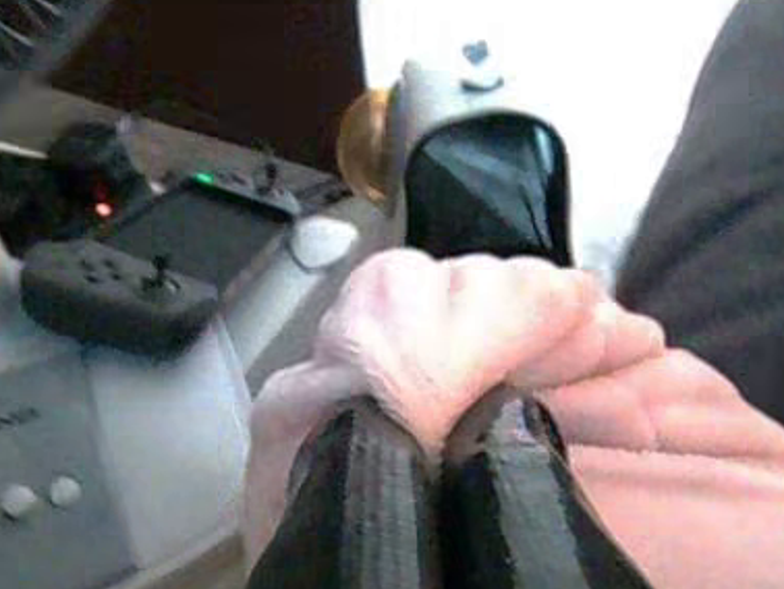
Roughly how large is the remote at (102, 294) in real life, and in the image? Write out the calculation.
Physical span ≈ 9.4 cm
Endpoints: (19, 270), (206, 326)
Apparent span = sqrt((206 - 19)^2 + (326 - 270)^2) = 195 px
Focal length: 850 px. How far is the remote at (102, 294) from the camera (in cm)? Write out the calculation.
Distance = focal length * physical span / apparent span = 850 * 9.4 / 195 = 41.0 cm
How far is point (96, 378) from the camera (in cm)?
41.2
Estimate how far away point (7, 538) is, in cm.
36.3
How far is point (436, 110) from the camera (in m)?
0.911
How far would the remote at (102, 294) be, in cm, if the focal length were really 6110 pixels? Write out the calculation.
Distance = focal length * physical span / apparent span = 6110 * 9.4 / 195 = 294.5 cm
